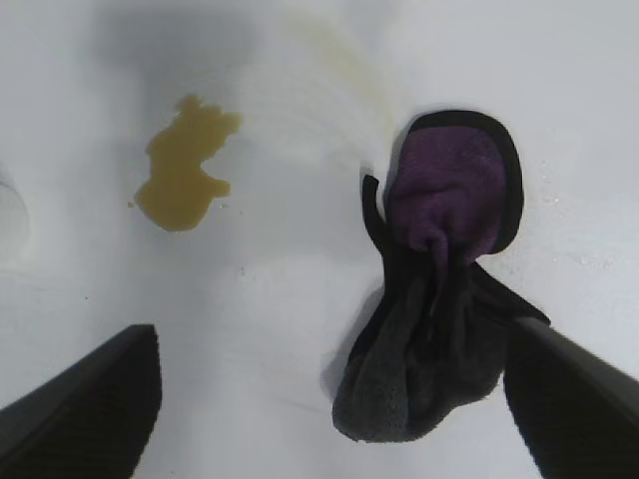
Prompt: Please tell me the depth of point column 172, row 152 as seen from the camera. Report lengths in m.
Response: 0.295

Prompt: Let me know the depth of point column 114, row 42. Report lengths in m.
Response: 0.304

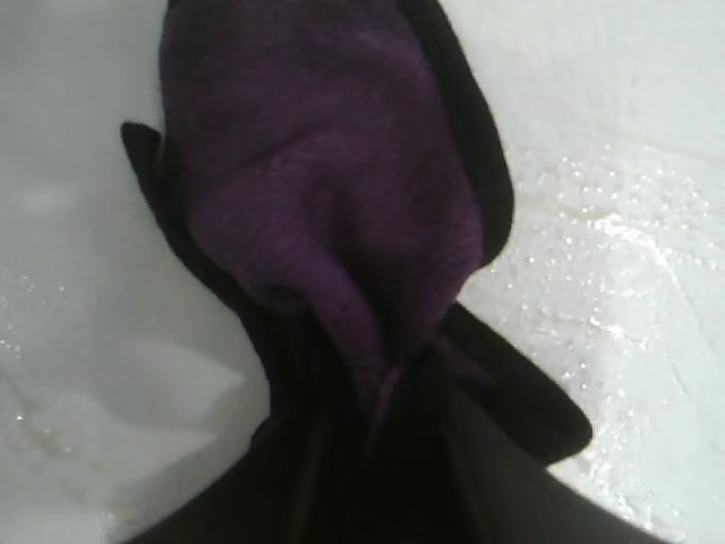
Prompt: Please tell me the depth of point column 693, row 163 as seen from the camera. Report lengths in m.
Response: 0.130

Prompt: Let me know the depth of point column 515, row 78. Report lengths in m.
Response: 0.127

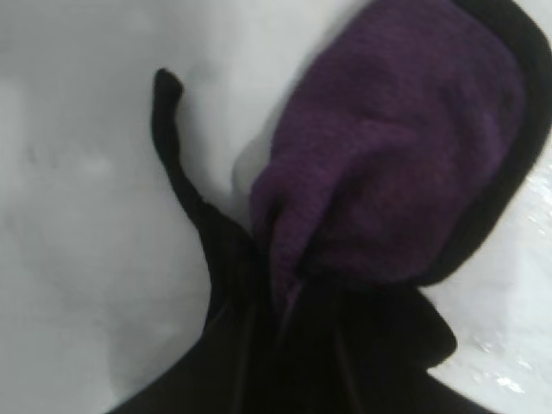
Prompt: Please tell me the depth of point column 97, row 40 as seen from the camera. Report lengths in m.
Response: 0.131

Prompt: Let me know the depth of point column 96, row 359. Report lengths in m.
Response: 0.141

